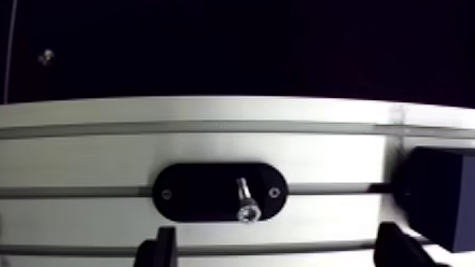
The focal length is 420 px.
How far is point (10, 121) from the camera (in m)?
0.308
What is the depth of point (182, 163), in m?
0.317
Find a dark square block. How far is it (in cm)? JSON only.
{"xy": [458, 185], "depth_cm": 26.3}
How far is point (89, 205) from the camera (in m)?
0.324
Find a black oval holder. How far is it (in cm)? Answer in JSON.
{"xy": [196, 185], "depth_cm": 31.3}
